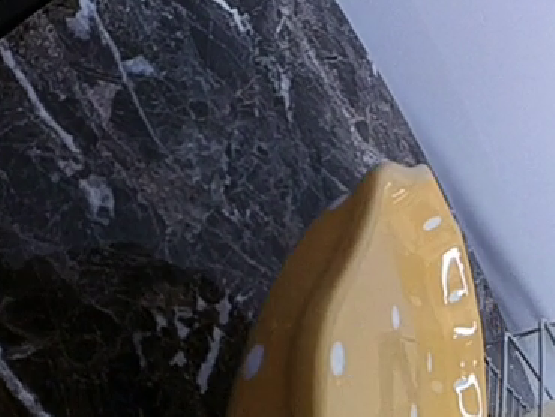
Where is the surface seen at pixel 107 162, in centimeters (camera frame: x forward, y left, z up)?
(16.7, 5.7, 1.5)

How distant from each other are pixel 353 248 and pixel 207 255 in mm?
107

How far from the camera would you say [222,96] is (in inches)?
8.65

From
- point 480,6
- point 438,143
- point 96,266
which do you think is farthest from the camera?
point 438,143

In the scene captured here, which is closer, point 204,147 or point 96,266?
point 96,266

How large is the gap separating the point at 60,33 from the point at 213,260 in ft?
0.333

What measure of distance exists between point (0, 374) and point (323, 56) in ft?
0.807

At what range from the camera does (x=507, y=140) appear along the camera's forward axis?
40.1cm

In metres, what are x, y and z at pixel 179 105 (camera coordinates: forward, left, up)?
(0.198, 0.039, 0.041)

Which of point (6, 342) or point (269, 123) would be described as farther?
point (269, 123)

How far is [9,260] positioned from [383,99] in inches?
11.16

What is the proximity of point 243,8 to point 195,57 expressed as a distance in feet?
0.177

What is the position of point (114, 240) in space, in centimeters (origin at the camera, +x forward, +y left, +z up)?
(16.3, 5.3, -1.1)

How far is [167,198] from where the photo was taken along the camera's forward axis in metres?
0.185

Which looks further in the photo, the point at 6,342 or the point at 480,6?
the point at 480,6

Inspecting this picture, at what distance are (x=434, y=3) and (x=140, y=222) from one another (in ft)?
0.922

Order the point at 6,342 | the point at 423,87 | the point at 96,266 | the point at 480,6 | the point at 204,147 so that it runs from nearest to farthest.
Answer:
the point at 6,342, the point at 96,266, the point at 204,147, the point at 480,6, the point at 423,87

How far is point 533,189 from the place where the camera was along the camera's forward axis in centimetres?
42.6

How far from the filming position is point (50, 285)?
5.59 inches

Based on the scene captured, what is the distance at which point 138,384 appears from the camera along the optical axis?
15.9cm

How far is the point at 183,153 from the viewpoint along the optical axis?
0.195 metres

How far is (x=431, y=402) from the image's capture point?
0.167 m

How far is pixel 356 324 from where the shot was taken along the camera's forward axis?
139 mm
